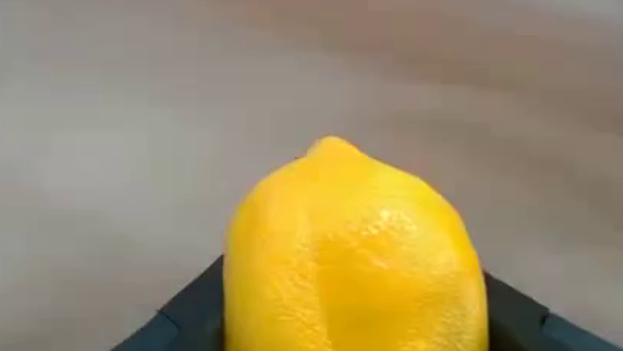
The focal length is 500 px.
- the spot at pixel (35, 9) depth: 158 millimetres
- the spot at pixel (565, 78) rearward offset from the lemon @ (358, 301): 69 millimetres
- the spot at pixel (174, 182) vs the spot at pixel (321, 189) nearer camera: The spot at pixel (321, 189)
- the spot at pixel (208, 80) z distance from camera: 150 millimetres
